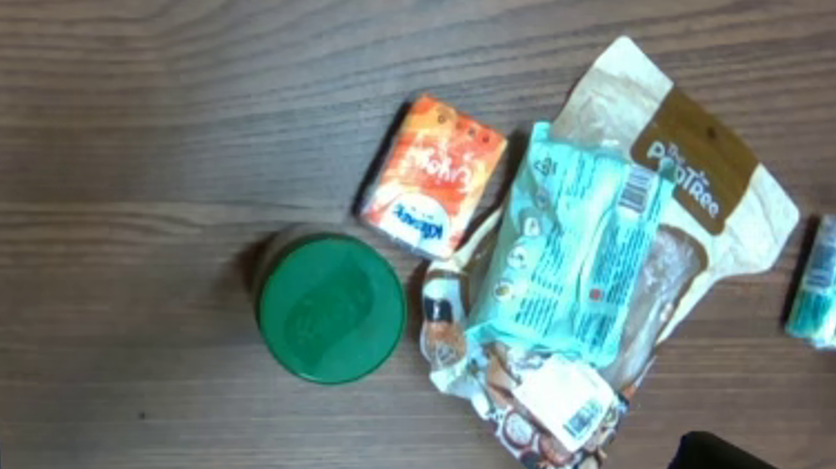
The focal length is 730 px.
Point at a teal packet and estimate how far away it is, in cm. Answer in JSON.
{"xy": [585, 201], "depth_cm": 37.3}
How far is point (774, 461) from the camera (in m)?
0.444
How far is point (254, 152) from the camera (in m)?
0.394
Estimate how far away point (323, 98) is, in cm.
39.7
